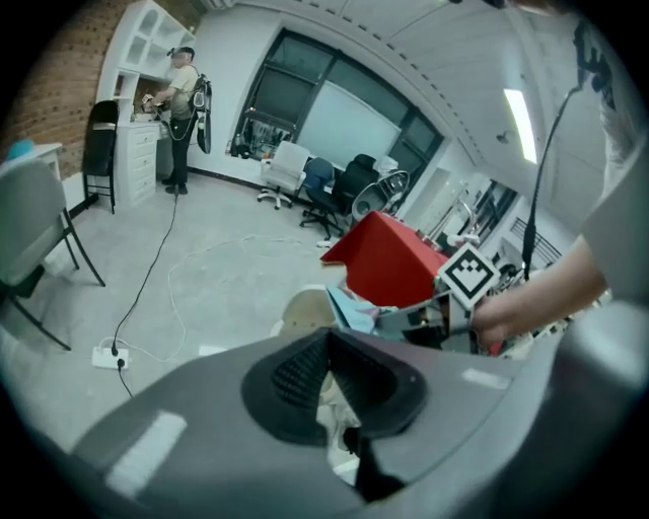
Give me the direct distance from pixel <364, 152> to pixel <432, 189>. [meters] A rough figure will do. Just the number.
1.50
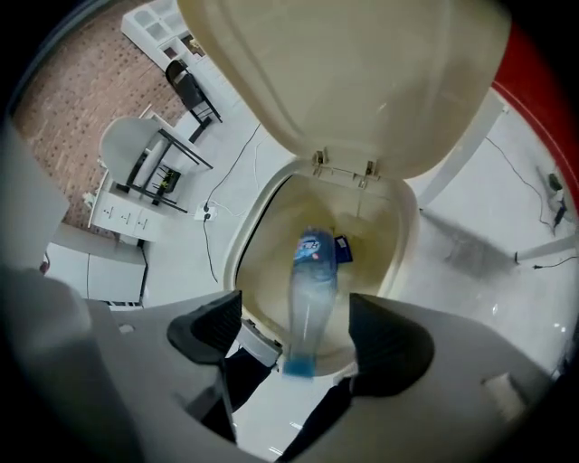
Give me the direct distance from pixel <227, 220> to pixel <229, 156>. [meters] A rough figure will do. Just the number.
0.57
